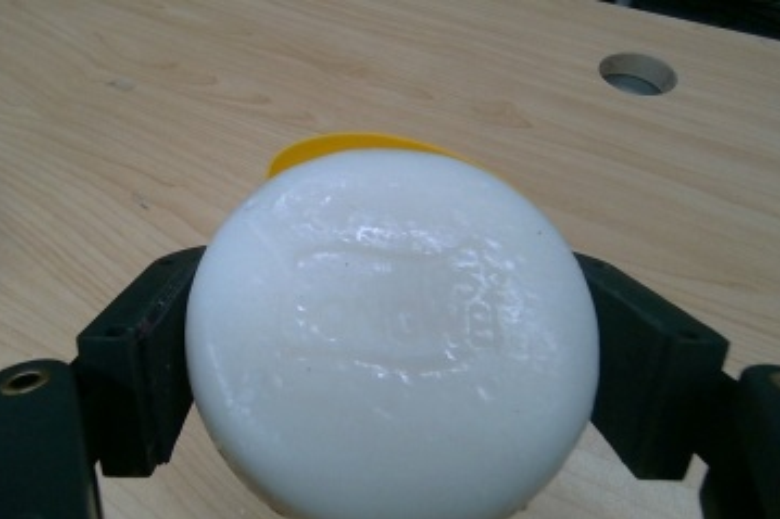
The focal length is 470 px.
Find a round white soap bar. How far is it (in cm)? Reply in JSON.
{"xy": [392, 342], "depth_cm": 6.8}
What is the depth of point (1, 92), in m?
0.352
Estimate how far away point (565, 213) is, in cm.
25.9
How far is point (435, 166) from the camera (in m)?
0.083
